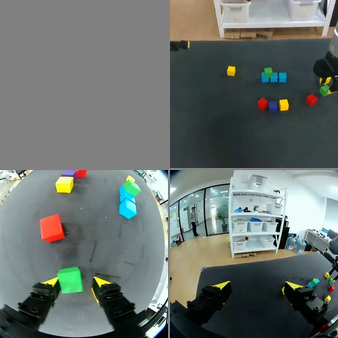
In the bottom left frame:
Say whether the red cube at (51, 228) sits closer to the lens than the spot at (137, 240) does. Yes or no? yes
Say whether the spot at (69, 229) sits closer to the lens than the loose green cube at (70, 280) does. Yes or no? no
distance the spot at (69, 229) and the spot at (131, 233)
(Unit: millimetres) 132 mm
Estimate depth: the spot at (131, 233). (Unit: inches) 5.4 in
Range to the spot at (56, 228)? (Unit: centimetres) 8.6 cm
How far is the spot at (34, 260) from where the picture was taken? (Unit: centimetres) 11.1 cm
